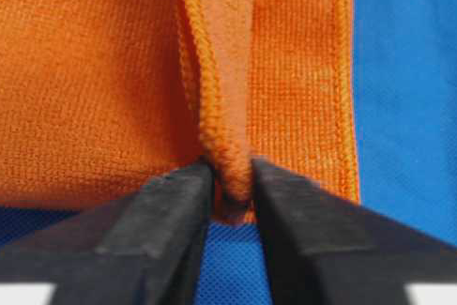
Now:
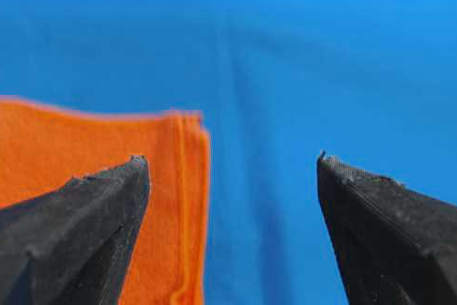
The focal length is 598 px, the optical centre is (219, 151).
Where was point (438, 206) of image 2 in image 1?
on the gripper
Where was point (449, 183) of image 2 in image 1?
out of view
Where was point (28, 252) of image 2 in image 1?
on the gripper
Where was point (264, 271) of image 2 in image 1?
[450, 168]
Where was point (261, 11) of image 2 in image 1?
out of view
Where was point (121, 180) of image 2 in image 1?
on the gripper
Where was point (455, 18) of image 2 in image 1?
out of view
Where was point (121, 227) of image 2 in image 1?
on the gripper
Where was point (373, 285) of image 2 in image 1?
on the gripper
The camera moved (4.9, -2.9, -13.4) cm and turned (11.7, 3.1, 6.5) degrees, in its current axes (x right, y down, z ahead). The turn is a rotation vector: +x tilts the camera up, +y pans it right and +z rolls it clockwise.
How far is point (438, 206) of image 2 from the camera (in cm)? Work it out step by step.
Same point in image 1: it moves with the camera, so can't triangulate
Estimated depth ≈ 11.8 cm
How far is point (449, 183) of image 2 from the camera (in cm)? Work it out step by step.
Same point in image 1: out of view, so can't triangulate
Estimated depth ≈ 38.6 cm
